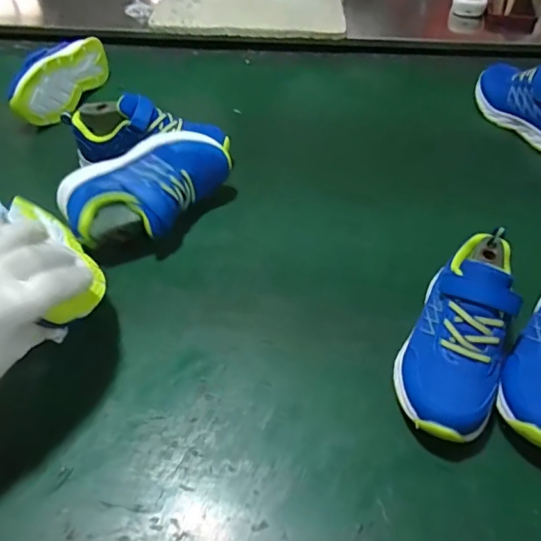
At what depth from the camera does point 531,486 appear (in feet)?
1.18

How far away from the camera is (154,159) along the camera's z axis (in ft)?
1.66

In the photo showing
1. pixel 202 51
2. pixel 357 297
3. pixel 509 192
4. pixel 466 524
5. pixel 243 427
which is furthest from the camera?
pixel 202 51

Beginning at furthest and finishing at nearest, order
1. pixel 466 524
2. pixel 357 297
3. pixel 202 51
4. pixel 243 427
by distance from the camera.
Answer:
pixel 202 51 > pixel 357 297 > pixel 243 427 > pixel 466 524

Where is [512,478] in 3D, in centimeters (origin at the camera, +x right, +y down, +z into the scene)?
(17.4, 15.0, 36.4)

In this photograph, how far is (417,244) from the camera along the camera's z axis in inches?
20.75

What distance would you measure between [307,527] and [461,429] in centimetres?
12.8

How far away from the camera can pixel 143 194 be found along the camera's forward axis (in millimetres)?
486

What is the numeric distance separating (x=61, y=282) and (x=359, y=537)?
0.27m

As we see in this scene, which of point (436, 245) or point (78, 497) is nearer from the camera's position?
point (78, 497)

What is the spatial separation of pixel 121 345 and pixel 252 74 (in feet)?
1.78

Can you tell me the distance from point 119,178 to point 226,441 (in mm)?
272

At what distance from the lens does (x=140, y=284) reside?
483 millimetres

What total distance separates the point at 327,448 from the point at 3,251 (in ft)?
0.88

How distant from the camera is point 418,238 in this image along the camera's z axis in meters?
0.53

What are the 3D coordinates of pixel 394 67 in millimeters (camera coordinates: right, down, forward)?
(193, -315, 784)

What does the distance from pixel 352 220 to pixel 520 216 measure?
183 millimetres

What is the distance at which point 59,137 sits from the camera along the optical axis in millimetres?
696

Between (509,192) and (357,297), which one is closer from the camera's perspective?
(357,297)

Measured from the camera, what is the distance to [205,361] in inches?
16.78

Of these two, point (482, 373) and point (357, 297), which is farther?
point (357, 297)

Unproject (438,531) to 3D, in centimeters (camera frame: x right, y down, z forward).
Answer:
(11.3, 17.5, 33.9)

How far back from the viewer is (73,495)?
350 millimetres
